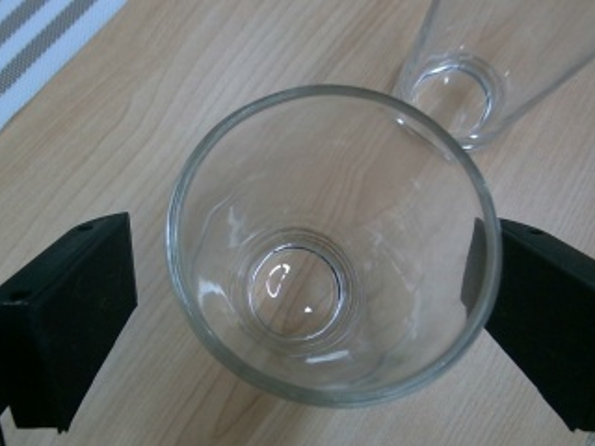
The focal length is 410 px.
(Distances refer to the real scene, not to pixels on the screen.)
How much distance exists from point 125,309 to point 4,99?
0.174 metres

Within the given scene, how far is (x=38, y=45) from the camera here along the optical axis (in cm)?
20.6

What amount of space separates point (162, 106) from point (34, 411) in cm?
16.7

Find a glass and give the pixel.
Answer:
(331, 244)

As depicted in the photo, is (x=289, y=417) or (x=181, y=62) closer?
(x=289, y=417)

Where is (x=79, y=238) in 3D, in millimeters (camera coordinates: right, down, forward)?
(-45, 3, 80)

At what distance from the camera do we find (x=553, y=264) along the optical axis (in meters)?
0.078

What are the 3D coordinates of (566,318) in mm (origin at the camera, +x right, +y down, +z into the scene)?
(48, 17, 76)

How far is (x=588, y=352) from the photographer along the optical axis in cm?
7.2

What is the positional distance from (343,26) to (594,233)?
6.38 inches

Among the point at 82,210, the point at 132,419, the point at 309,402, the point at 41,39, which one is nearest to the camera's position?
the point at 309,402

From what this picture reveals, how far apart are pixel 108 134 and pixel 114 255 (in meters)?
0.134

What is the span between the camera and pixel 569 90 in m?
0.222

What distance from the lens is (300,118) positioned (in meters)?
0.096

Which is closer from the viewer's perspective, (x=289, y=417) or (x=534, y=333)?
(x=534, y=333)

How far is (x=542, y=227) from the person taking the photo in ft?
0.659

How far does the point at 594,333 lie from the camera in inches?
2.77

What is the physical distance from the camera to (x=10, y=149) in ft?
0.624
